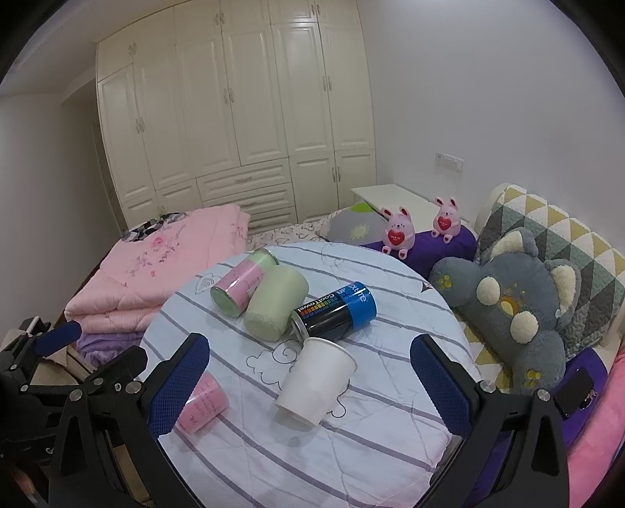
The extra depth of the spot at pixel 375,233 over the spot at pixel 327,372 is 37.0 inches.
The distance between the lens and the spot at pixel 208,187 is 71.6 inches.
In this image, the depth of the spot at pixel 400,152 is roughly 62.3 inches.
Straight-line distance, the spot at pixel 404,442 to the spot at pixel 300,133: 80.2 inches.
Of the pair the spot at pixel 197,244 and the spot at pixel 300,133, the one farther out is the spot at pixel 300,133.
